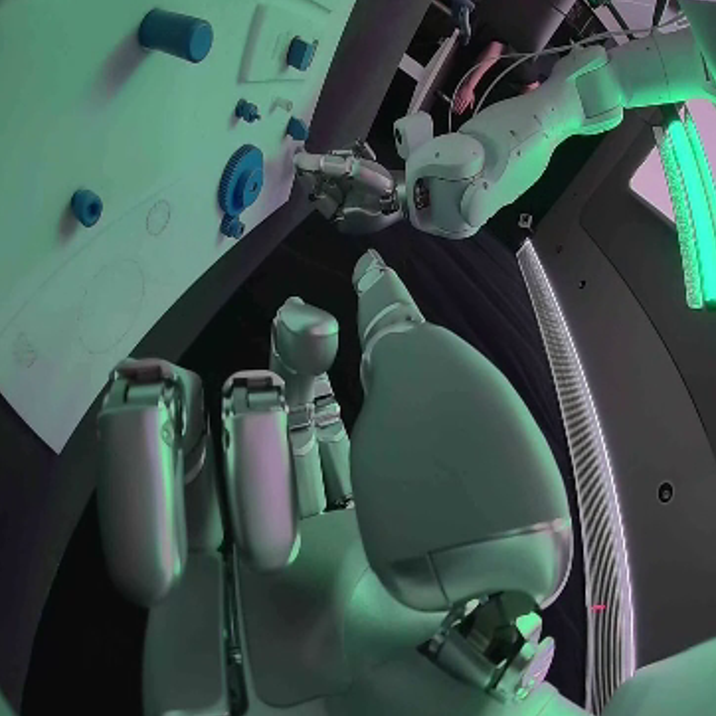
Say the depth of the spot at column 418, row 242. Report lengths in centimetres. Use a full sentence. In this image, the depth of the spot at column 418, row 242 is roughly 137.7 cm.
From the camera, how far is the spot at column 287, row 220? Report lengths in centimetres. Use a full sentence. The spot at column 287, row 220 appears at a camera distance of 45.0 cm.
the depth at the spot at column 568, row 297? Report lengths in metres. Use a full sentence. The range from the camera to the spot at column 568, row 297 is 1.628 m.
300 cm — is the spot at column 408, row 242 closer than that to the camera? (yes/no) Yes
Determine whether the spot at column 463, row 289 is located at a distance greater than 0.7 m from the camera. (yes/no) Yes
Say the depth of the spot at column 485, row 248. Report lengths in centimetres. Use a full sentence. Seen from the camera, the spot at column 485, row 248 lies at a depth of 197.9 cm.
